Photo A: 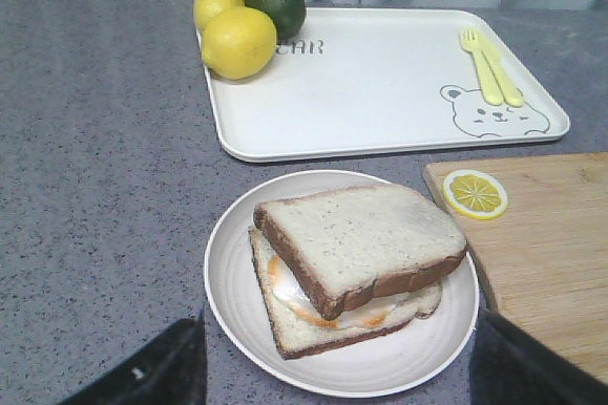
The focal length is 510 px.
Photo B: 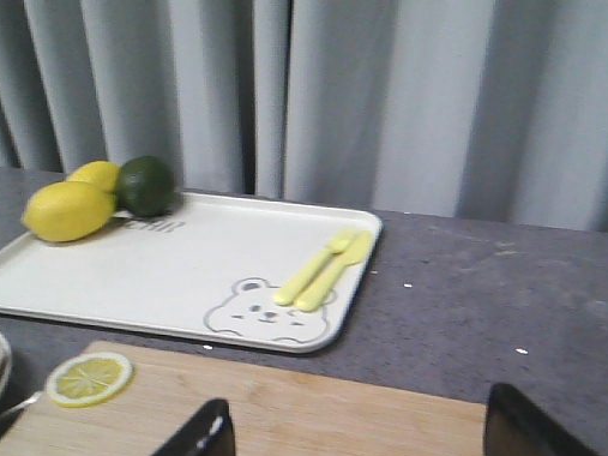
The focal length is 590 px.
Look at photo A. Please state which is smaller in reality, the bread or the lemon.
the lemon
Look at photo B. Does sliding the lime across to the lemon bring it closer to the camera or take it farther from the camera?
closer
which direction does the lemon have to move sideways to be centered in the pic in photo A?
left
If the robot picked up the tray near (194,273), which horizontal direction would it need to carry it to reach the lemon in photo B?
left
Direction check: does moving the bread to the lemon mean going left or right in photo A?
right
